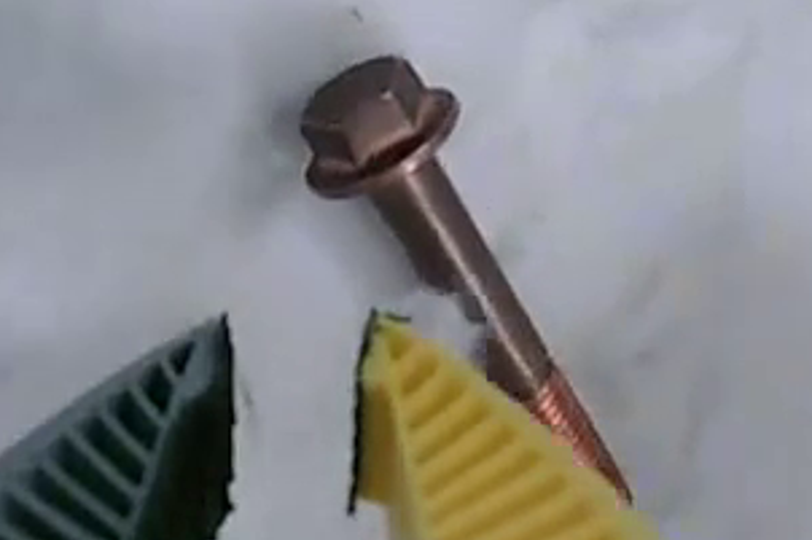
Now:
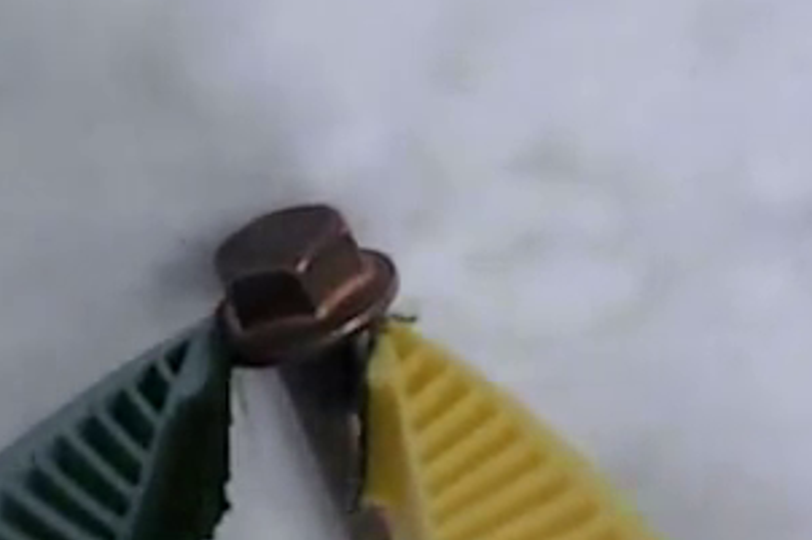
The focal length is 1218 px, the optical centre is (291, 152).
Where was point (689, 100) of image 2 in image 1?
out of view
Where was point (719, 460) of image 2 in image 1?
[799, 219]
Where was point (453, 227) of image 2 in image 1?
[557, 2]
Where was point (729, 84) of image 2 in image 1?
out of view
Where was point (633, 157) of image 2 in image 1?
out of view
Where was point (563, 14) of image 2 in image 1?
out of view
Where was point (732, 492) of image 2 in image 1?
out of view
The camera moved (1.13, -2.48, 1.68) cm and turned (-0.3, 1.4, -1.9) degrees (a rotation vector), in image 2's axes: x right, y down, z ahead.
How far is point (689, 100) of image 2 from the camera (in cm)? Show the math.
Same point in image 1: out of view, so can't triangulate
Estimated depth ~ 12.3 cm
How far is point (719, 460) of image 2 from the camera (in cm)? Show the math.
Same point in image 1: (799, 219)
Lens distortion: small
With the camera's turn undone = (799, 219) rotated by (0.3, -1.4, 1.9) degrees = (762, 228)
Shift in y = 228 - 460 = -232 px
Pixels from centre = 228 - 152 = 76 px
Depth = (focal length * move down - pixels from centre * move ahead) / shift = (1218 * (-2.48) - 76 * 1.68) / (-232) = (-3020.64 - 127.68) / (-232) = -3148.32 / (-232) = 13.6 cm
